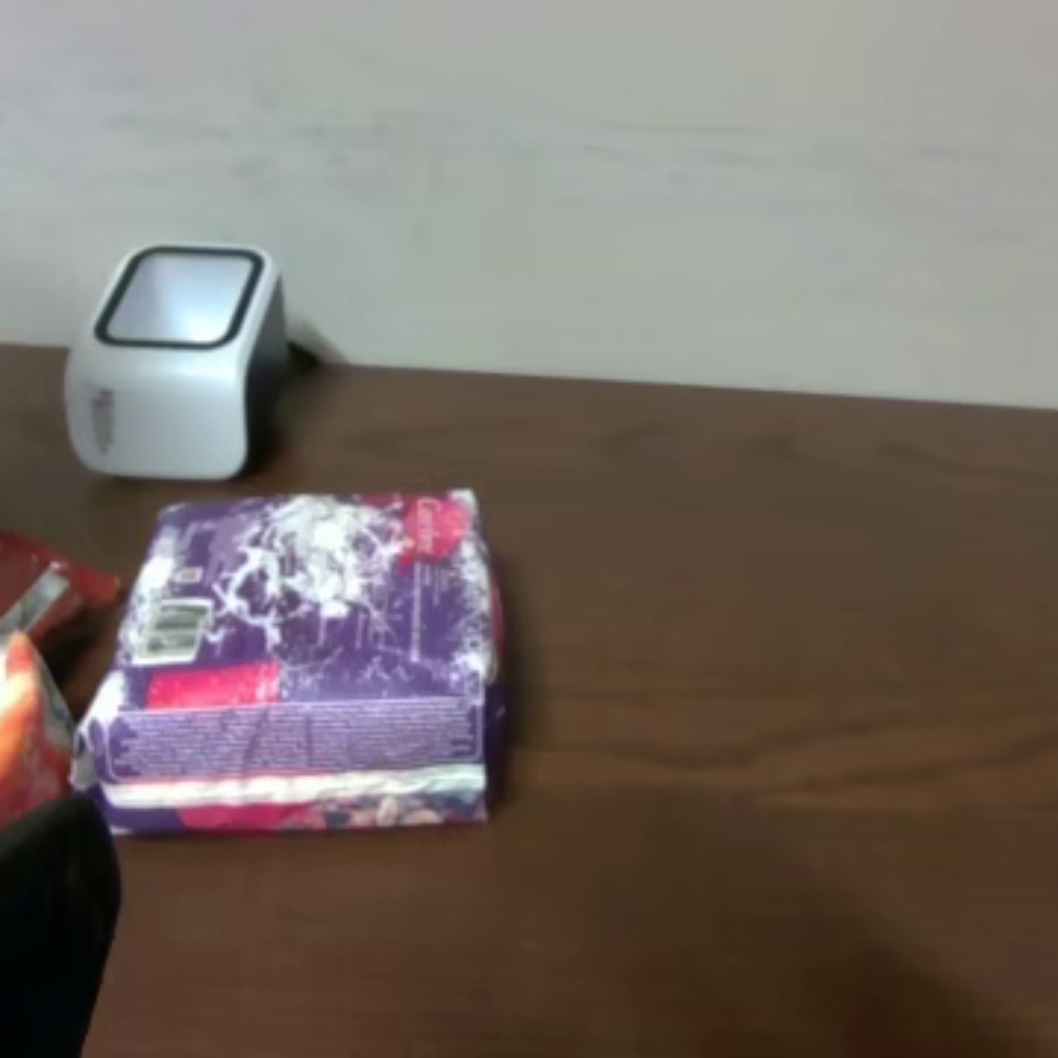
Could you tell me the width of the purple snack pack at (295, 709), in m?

Maybe 0.110 meters.

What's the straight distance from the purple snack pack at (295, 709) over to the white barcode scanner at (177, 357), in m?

Straight line: 0.253 meters.

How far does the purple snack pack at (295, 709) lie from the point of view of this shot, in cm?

The depth is 27.0 centimeters.

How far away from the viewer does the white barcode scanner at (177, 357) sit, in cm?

Somewhere near 45.5 centimeters.

